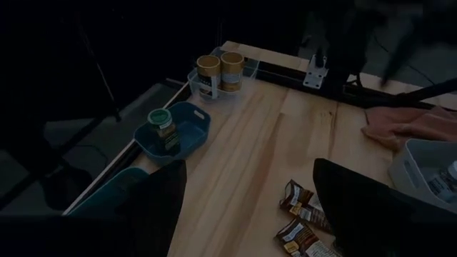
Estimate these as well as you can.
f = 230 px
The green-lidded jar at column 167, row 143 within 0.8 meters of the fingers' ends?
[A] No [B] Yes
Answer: B
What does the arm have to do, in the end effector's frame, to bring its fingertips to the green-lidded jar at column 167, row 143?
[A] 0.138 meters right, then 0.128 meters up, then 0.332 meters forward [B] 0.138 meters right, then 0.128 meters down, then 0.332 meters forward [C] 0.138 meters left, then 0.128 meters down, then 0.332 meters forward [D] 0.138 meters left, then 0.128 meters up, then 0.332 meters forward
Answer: C
